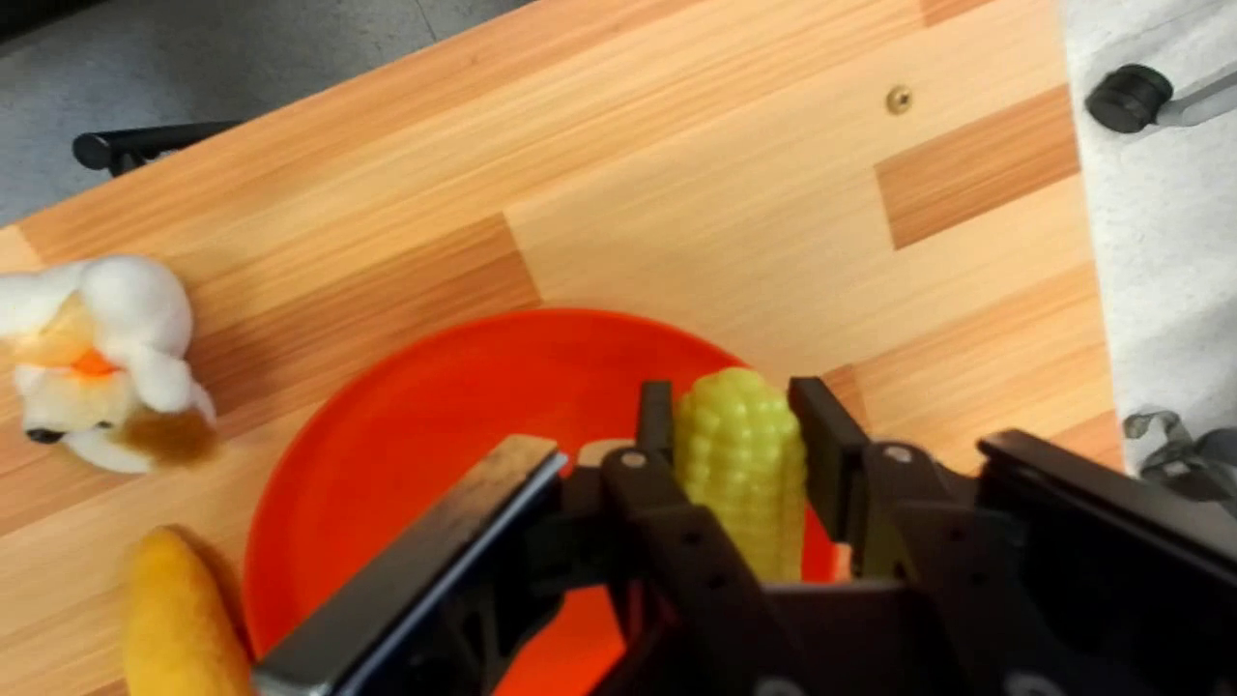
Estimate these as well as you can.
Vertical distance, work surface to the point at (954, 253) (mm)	0
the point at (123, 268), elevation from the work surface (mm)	35
